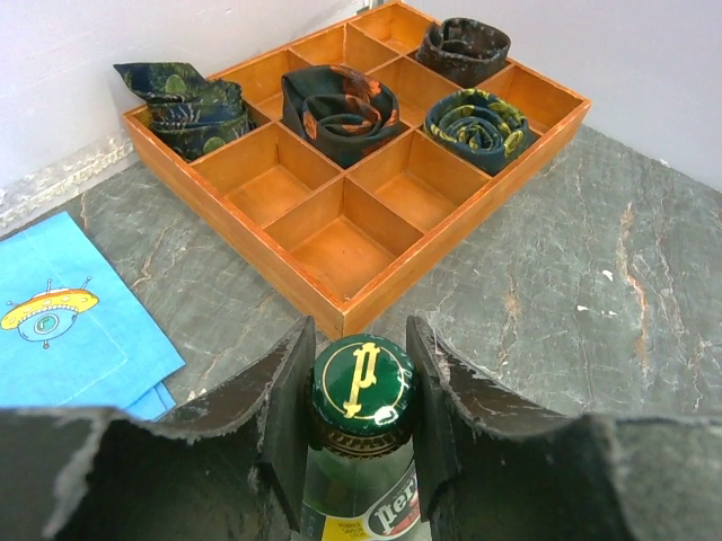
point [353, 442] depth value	99 mm
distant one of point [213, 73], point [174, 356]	point [213, 73]
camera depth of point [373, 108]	370 mm
